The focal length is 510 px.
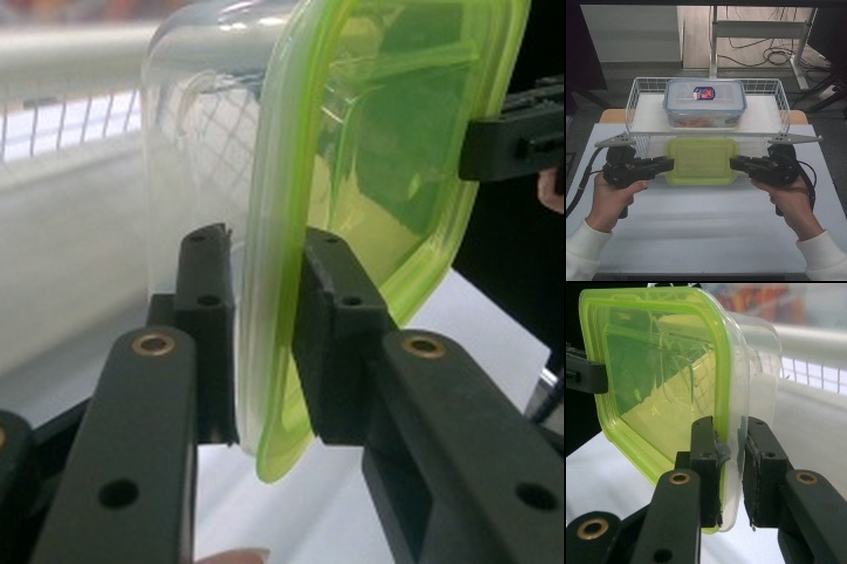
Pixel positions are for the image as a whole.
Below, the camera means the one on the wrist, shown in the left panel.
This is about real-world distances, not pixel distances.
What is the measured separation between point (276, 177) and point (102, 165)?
371 millimetres

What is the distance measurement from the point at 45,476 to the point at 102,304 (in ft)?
0.950

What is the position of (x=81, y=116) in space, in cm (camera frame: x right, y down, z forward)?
(-18.8, -15.5, 45.7)

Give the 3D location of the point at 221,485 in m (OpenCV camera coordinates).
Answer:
(-0.038, 0.125, 0.312)

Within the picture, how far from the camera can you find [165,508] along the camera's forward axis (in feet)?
0.160

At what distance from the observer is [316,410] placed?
9.1 centimetres

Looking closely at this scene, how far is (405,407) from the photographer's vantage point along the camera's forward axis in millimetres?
70

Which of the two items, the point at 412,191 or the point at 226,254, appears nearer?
the point at 226,254

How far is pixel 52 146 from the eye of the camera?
1.355 ft

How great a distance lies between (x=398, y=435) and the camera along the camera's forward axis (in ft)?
0.253

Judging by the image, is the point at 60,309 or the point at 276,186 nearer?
the point at 276,186

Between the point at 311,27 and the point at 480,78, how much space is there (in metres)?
0.126

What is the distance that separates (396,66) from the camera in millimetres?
170

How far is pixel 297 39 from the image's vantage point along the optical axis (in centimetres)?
9.3

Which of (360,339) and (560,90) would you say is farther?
(560,90)

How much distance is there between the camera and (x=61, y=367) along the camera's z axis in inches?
12.20

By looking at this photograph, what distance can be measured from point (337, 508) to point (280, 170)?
298mm

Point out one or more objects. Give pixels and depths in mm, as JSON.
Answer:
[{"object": "green lid", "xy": [367, 177], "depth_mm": 185}]
